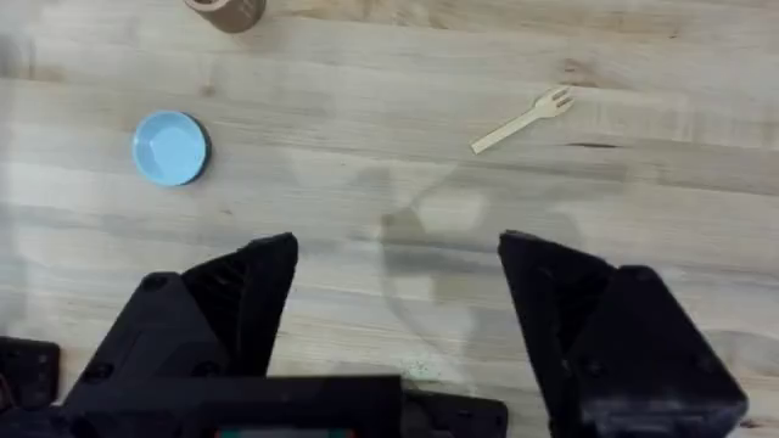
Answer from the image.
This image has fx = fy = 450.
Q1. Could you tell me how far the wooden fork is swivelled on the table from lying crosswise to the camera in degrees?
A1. roughly 27°

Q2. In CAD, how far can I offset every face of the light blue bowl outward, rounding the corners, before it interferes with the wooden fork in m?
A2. roughly 0.277 m

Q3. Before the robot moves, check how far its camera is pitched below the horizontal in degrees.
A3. roughly 85°

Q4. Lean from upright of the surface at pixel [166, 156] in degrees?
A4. roughly 88°

